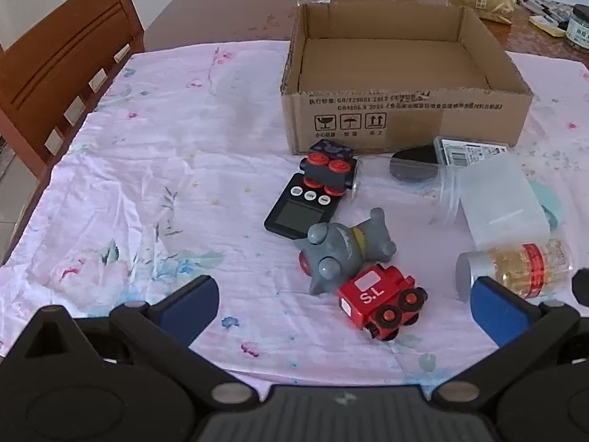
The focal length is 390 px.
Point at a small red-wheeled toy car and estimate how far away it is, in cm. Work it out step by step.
Position in the image: (379, 299)
Opposite edges: (354, 323), (411, 276)
Size in the image = √((411 − 354)² + (323 − 276)²) = 74 px
Real size ≈ 5.4 cm
Distance from the camera = focal length × real size ÷ size in the image = 390 × 5.4 ÷ 74 = 28.5 cm
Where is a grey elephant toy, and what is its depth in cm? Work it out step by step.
Position in the image: (336, 252)
Opposite edges: (301, 265), (389, 237)
Size in the image = √((389 − 301)² + (265 − 237)²) = 92 px
Real size ≈ 7.1 cm
Distance from the camera = focal length × real size ÷ size in the image = 390 × 7.1 ÷ 92 = 30.1 cm
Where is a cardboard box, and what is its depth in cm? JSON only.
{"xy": [374, 77], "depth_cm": 47.5}
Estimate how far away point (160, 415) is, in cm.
4.9
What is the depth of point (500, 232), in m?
0.288
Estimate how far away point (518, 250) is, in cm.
27.4
